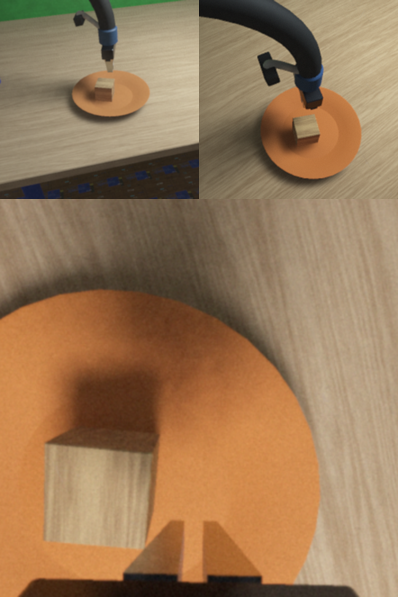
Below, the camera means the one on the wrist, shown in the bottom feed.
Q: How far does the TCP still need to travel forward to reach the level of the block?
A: 1.0 cm
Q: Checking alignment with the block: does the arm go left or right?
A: left
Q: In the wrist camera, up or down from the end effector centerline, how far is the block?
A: up: 2.0 cm
